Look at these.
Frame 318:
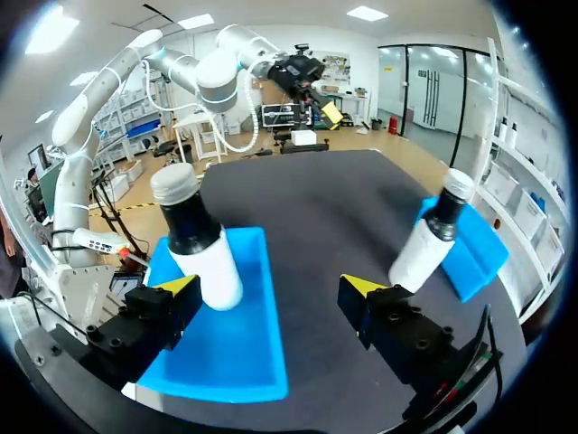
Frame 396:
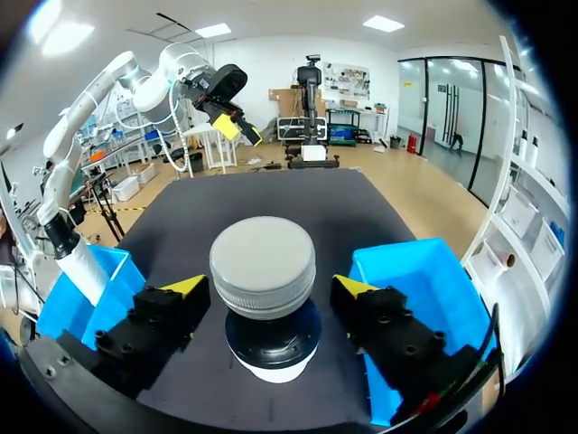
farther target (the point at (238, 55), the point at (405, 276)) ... point at (238, 55)
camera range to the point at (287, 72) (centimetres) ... 312
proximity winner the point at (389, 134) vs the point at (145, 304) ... point at (145, 304)
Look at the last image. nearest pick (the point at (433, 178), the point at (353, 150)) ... point at (433, 178)
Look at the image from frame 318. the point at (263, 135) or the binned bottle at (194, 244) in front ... binned bottle at (194, 244)
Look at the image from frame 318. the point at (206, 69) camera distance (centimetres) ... 31
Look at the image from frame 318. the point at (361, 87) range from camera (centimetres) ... 352
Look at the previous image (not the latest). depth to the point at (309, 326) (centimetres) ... 22
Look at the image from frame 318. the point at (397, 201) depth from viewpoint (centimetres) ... 43
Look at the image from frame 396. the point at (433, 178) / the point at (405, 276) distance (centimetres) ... 303
